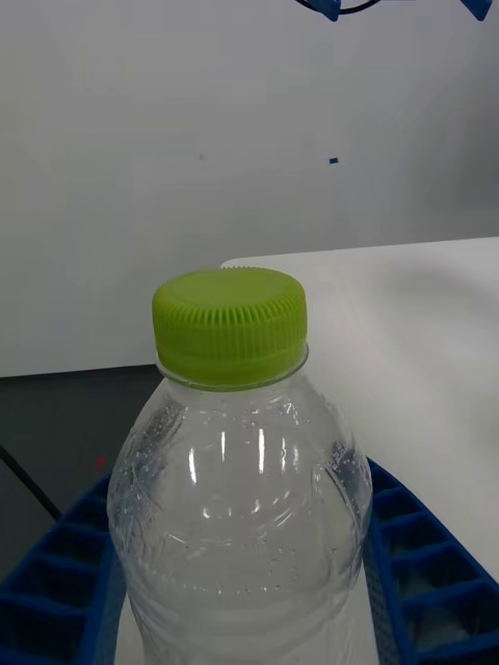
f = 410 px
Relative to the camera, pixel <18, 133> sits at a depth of 1.43 metres.
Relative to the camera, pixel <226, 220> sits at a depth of 1.59 metres.
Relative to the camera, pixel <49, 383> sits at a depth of 1.85 metres.
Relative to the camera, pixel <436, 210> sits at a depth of 1.60 metres.
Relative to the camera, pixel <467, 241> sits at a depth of 0.80 metres.
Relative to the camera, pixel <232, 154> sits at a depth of 1.49 metres.
